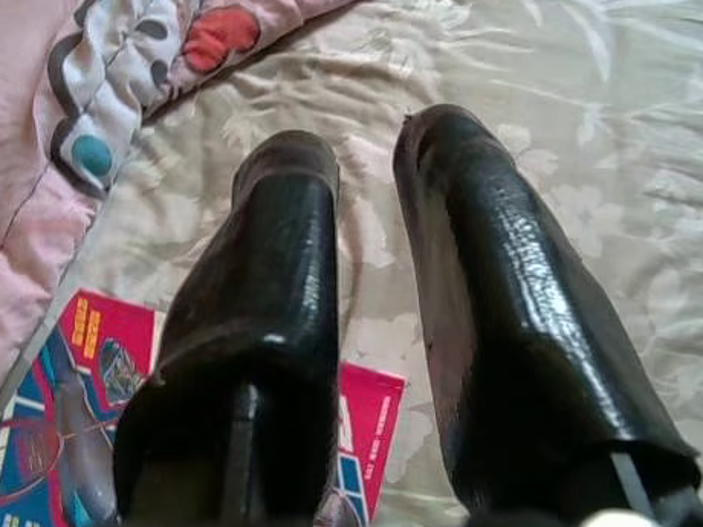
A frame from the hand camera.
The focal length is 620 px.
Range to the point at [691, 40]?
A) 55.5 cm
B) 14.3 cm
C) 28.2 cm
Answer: A
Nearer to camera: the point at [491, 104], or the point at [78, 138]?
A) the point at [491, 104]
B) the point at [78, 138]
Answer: B
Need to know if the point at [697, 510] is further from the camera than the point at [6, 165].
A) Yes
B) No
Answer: B
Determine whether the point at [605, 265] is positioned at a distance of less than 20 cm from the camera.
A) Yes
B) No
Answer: B
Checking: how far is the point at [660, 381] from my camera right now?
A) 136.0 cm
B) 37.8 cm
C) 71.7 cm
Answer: B
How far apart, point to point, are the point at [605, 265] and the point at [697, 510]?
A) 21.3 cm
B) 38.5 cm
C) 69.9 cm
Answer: B
